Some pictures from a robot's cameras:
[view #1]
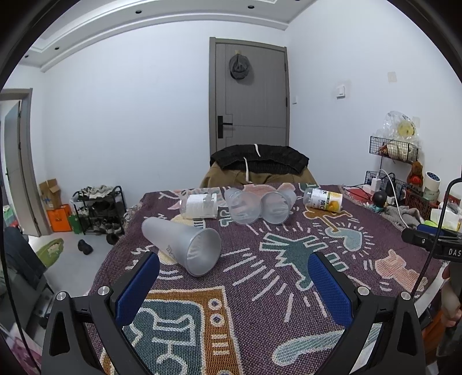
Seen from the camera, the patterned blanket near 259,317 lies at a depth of 8 inches.
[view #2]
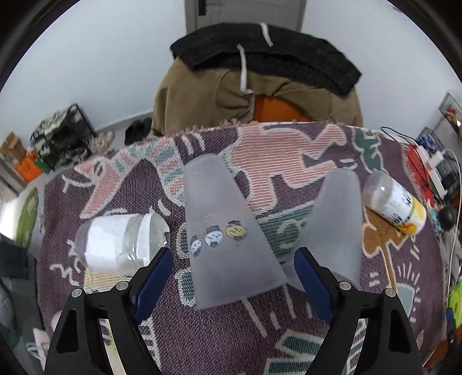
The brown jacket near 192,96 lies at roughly 14 inches from the camera.
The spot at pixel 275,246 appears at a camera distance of 8 inches.
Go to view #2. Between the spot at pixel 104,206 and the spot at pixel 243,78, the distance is 15 inches.
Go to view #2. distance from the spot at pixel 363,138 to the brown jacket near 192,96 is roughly 15 inches
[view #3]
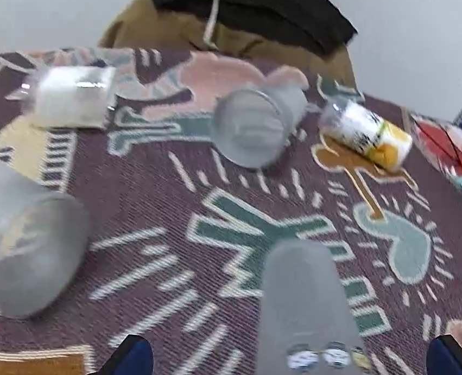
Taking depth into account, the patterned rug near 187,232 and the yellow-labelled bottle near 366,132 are 11 inches apart.
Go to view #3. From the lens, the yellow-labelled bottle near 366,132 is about 17 inches away.
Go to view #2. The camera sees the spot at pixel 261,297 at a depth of 7 inches.
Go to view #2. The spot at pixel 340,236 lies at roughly 5 inches from the camera.
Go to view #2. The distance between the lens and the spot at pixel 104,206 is 8 inches.
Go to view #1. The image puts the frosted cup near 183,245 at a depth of 10 inches.
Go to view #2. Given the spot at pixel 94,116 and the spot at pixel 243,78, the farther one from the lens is the spot at pixel 94,116.
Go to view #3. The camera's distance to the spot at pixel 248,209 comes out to 13 inches.
